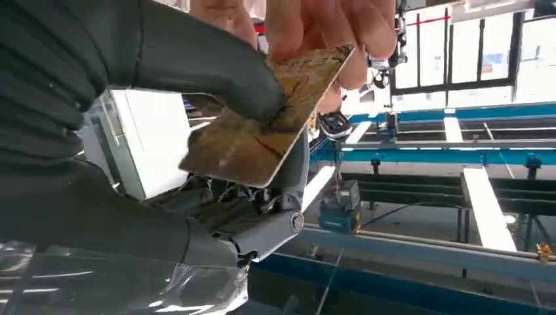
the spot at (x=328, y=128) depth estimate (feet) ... 7
